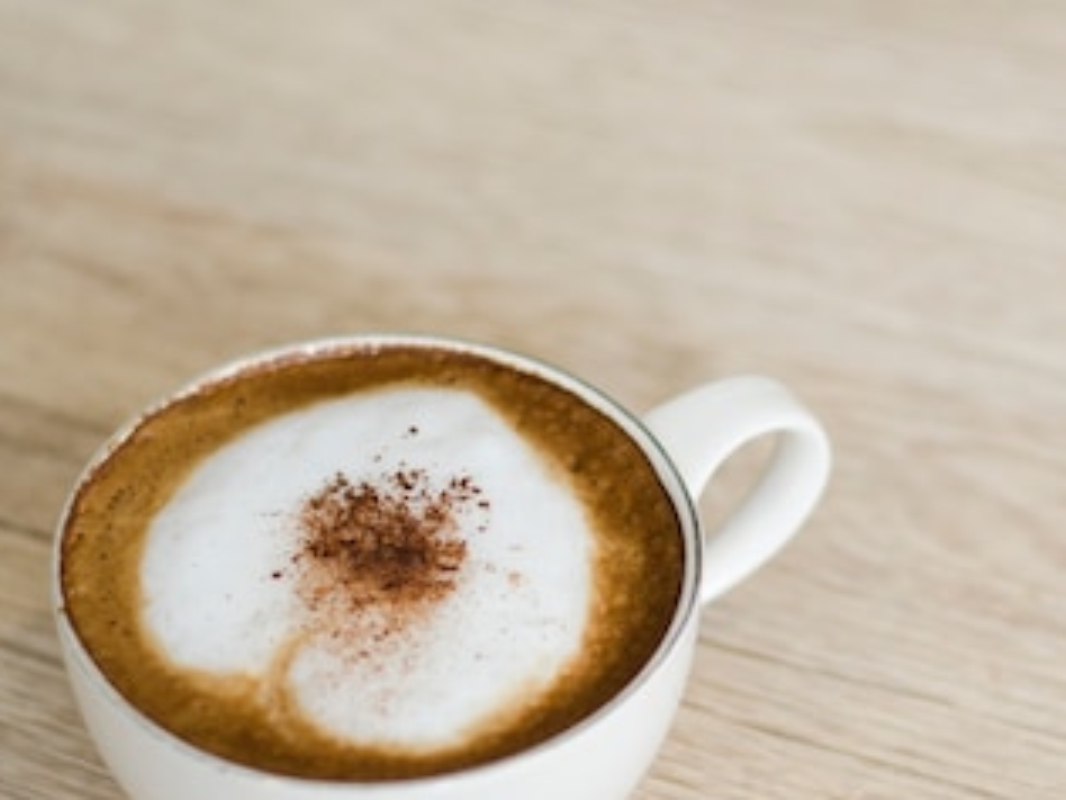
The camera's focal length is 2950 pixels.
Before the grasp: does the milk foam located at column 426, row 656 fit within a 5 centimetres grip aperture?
no

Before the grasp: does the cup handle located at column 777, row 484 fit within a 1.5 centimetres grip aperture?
no

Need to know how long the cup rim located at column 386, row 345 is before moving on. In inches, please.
~4.1 inches

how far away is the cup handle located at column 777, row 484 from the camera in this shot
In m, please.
~0.507 metres

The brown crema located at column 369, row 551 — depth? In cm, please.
~45.4 centimetres

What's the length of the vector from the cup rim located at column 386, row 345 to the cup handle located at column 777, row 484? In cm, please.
~7.1 centimetres

